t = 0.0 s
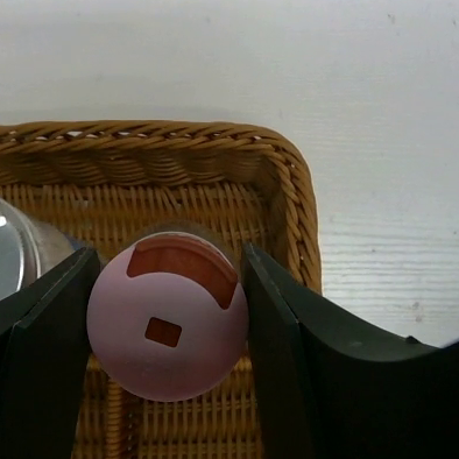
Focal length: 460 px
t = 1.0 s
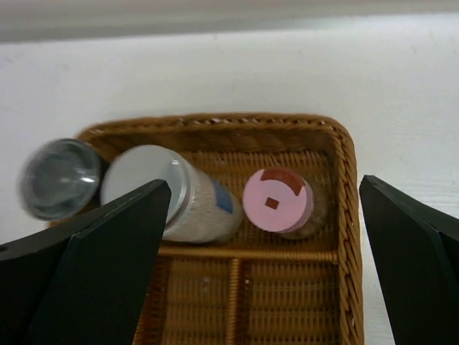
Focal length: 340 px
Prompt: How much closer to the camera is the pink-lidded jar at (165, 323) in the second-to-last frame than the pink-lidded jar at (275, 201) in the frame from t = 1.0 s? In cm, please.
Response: 12.4 cm.

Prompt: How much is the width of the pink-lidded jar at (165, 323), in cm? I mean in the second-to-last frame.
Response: Approx. 4.1 cm.

